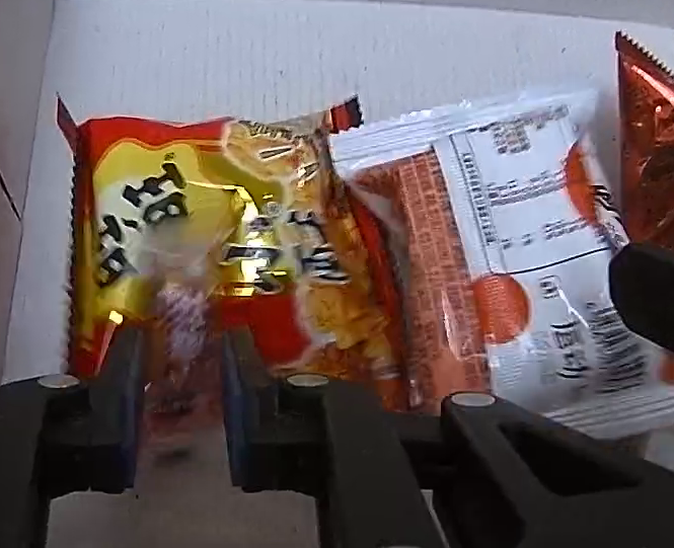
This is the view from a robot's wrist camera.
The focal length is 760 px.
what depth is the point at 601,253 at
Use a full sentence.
Relative to the camera, the point at 601,253 sits at a depth of 19.3 cm.
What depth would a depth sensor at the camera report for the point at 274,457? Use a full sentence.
In camera coordinates, the point at 274,457 has a depth of 9.9 cm.
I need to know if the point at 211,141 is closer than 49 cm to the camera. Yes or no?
Yes.
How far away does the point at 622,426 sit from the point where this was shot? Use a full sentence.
The z-distance from the camera to the point at 622,426 is 18.6 cm.
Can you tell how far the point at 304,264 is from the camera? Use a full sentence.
The point at 304,264 appears at a camera distance of 19.5 cm.
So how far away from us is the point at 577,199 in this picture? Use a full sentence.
From the viewpoint of this photo, the point at 577,199 is 19.7 cm away.
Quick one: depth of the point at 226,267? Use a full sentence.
The distance from the camera to the point at 226,267 is 18.9 cm.
